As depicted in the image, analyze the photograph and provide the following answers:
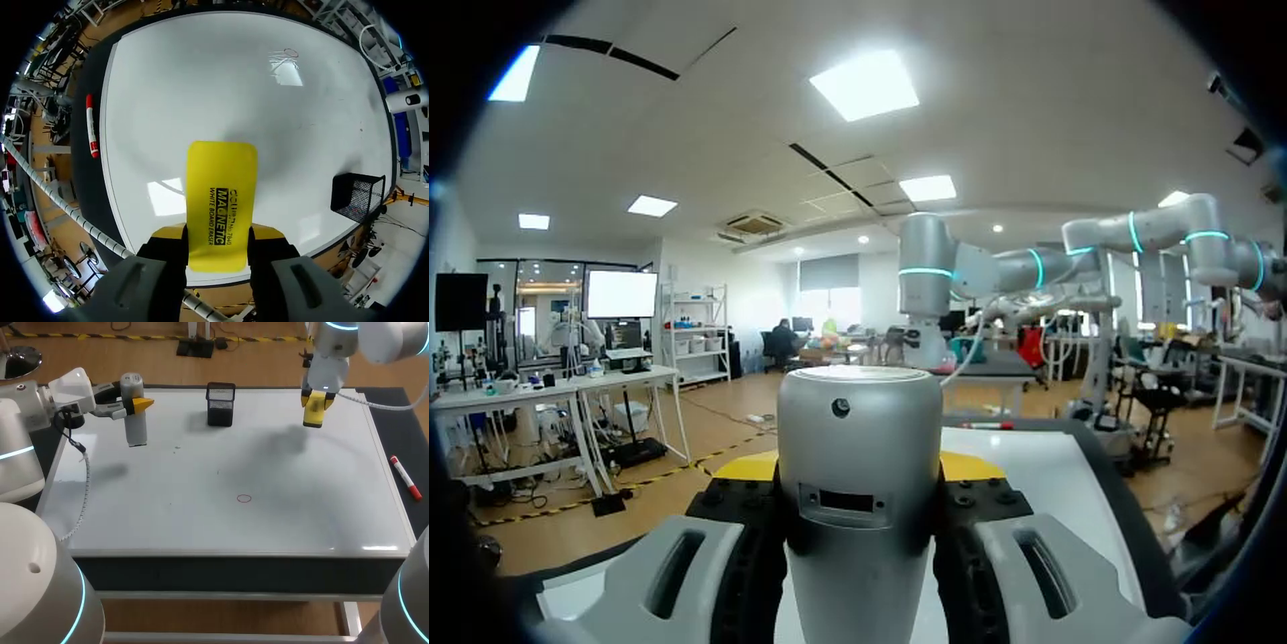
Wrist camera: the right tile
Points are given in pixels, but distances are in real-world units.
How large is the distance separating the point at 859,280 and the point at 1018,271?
4.90 metres

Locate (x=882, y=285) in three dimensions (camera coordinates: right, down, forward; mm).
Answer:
(343, -872, 5259)

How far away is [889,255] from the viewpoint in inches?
204.66

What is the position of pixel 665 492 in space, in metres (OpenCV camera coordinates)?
(-1.266, 1.027, 1.256)

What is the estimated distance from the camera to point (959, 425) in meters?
0.71

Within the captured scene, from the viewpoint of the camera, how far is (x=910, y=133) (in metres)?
2.00

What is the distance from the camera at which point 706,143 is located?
1788mm

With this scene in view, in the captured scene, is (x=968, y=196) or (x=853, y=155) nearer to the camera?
(x=853, y=155)

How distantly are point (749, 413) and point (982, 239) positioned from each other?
4.56 metres

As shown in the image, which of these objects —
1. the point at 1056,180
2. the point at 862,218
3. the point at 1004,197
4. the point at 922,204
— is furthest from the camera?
the point at 862,218

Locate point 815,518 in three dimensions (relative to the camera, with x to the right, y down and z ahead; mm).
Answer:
(-14, 55, 69)

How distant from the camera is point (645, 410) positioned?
2.06 m

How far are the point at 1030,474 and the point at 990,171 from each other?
3.11m

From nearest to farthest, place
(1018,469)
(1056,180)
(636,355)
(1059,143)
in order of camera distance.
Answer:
(1018,469) < (636,355) < (1059,143) < (1056,180)

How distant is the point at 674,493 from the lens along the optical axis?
1274 mm

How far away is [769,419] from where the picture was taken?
283.4cm

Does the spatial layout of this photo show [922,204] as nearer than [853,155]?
No

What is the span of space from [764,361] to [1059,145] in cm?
597.1

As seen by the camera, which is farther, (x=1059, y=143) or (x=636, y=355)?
(x=1059, y=143)

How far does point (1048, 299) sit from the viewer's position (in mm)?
1323

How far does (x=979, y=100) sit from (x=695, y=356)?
16.878 feet

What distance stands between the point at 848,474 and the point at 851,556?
29 mm

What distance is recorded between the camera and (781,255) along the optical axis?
5459mm
